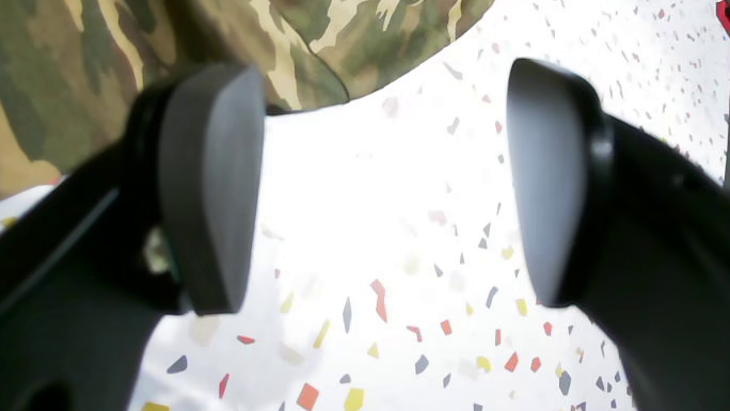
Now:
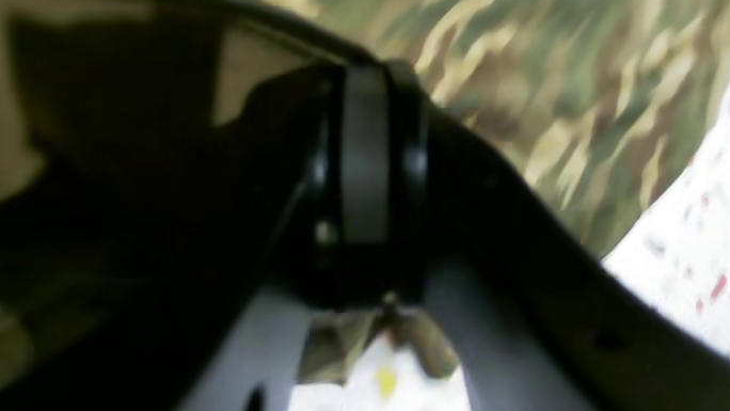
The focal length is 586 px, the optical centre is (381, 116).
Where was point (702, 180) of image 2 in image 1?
[492, 33]
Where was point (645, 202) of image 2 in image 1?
[452, 34]
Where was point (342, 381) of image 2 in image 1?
hidden
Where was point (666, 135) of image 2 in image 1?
out of view
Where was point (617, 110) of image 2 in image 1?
out of view
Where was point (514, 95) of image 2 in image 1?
out of view
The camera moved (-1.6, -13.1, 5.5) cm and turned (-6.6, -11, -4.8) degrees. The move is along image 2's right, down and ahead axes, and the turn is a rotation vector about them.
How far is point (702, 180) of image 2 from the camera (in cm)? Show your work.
In image 1: (492, 33)
Lens distortion: small
Corrected for the turn = (492, 33) rotated by (6.6, 11, 4.8) degrees = (629, -29)
Shift in y = -29 - 180 = -209 px
Pixels from centre = -29 - 116 = -145 px
Depth = (focal length × move down - pixels from centre × move ahead) / shift = (586 × (-13.1) - (-145) × 5.5) / (-209) = (-7676.6 - (-797.5)) / (-209) = -6879.1 / (-209) = 32.9 cm
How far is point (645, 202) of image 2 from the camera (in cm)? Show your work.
In image 1: (452, 34)
Lens distortion: small
Corrected for the turn = (452, 34) rotated by (6.6, 11, 4.8) degrees = (584, -30)
Shift in y = -30 - 202 = -232 px
Pixels from centre = -30 - 116 = -146 px
Depth = (focal length × move down - pixels from centre × move ahead) / shift = (586 × (-13.1) - (-146) × 5.5) / (-232) = (-7676.6 - (-803)) / (-232) = -6873.6 / (-232) = 29.6 cm
